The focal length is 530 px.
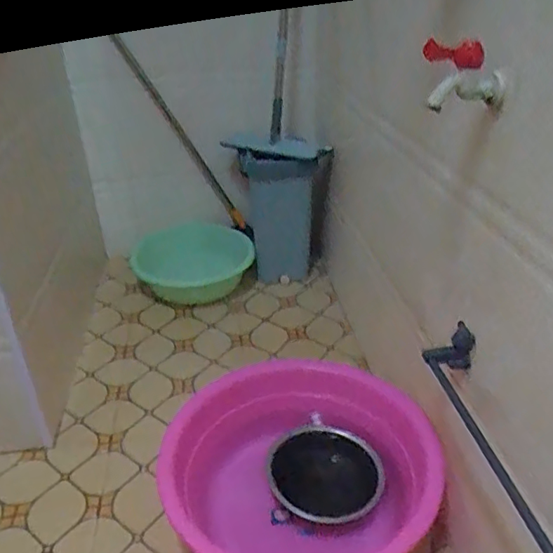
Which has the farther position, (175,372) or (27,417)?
(175,372)

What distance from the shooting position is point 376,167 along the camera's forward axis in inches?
49.54

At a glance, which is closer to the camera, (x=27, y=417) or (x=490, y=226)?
(x=490, y=226)

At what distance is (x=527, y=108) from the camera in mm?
566

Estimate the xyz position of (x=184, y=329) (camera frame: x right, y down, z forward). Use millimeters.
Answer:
(-242, 139, 1381)

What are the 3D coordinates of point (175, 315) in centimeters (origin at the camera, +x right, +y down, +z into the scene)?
(-26.8, 10.4, 140.1)

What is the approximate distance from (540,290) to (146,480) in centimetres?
80.3

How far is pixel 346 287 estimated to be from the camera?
1458 mm

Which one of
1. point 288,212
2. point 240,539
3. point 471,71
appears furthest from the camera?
point 288,212

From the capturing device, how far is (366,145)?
1.241 m

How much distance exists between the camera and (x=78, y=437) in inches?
43.96

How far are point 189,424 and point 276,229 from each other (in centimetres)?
66.3

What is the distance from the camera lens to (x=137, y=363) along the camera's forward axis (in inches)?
50.82

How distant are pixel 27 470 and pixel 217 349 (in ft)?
1.636

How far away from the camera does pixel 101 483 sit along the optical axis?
103.5 cm

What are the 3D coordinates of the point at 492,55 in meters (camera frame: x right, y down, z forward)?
(0.233, -0.239, 0.569)

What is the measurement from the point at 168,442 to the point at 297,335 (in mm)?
508

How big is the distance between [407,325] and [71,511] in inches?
28.46

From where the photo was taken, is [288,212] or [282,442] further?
[288,212]

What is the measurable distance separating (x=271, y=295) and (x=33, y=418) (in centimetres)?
68.2

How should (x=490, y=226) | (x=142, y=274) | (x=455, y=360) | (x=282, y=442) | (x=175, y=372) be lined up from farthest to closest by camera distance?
(x=142, y=274) > (x=175, y=372) > (x=282, y=442) > (x=455, y=360) > (x=490, y=226)

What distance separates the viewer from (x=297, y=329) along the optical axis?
1332 mm

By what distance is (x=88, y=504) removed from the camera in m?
0.961
